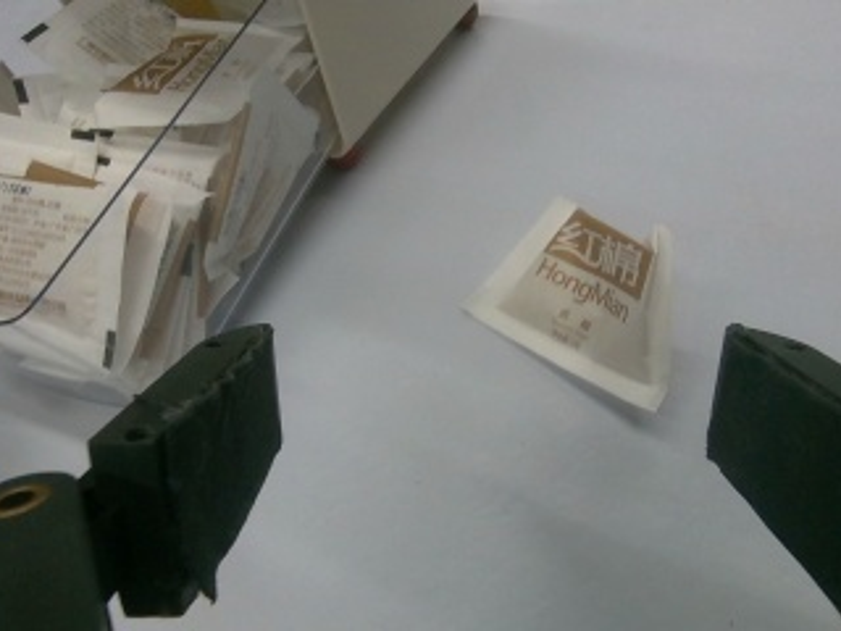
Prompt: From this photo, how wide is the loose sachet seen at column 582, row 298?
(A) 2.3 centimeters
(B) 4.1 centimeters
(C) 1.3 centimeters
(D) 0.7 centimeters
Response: (B)

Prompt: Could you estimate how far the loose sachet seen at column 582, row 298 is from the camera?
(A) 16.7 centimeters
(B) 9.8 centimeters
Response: (A)

